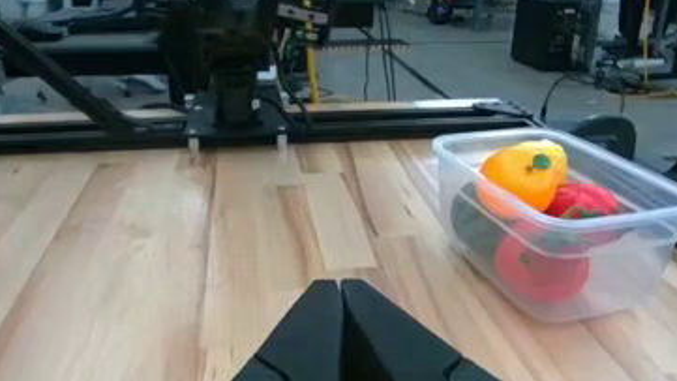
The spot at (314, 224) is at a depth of 56 cm.
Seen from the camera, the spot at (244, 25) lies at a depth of 53 cm.
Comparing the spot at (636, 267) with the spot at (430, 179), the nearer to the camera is the spot at (636, 267).
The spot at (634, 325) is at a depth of 43 cm.
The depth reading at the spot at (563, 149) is 53 cm.
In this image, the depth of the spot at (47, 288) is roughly 45 cm.
